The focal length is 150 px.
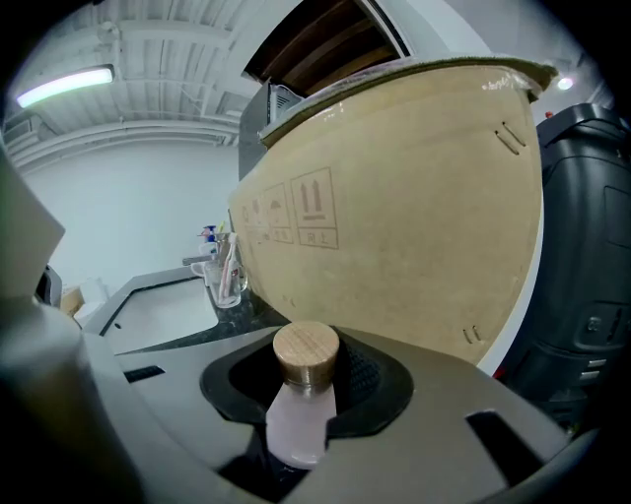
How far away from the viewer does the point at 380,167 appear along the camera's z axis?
0.281ft

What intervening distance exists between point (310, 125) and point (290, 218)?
3.79 inches

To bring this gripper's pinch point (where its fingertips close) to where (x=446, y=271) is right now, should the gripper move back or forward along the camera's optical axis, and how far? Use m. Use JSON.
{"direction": "back", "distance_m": 0.028}

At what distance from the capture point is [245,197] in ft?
0.818

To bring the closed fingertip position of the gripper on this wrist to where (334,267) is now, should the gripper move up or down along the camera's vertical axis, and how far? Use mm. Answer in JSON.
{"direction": "up", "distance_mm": 39}

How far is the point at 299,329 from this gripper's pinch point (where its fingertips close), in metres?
0.017

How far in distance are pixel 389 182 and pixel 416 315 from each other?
0.334 ft

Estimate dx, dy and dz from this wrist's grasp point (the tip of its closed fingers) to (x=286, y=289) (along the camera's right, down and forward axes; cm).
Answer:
(-3.8, 0.7, 13.3)

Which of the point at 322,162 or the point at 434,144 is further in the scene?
the point at 322,162

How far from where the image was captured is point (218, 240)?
421 mm

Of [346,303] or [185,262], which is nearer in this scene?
[346,303]

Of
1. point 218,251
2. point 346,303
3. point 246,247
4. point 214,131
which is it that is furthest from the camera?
point 214,131

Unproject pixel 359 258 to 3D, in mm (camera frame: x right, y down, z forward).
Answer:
(38, 4, 122)

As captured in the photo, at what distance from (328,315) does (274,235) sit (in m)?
0.131

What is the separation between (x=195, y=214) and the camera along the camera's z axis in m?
1.887

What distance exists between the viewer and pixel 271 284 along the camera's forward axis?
28.1 centimetres

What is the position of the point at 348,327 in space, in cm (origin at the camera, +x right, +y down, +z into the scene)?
(4.0, 8.5, 15.9)

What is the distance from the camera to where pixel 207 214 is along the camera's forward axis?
6.569 feet

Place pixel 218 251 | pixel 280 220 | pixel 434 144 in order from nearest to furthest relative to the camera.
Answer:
pixel 434 144 → pixel 280 220 → pixel 218 251

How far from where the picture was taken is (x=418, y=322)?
0.329ft

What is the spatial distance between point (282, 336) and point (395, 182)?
121 millimetres

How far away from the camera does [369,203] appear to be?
10.0 cm

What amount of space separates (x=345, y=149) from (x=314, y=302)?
173mm

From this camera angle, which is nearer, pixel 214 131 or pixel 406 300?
pixel 406 300

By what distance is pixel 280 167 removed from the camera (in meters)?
0.150

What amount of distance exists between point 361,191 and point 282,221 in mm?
110

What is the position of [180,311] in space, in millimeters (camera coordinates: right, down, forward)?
(-343, 151, 296)
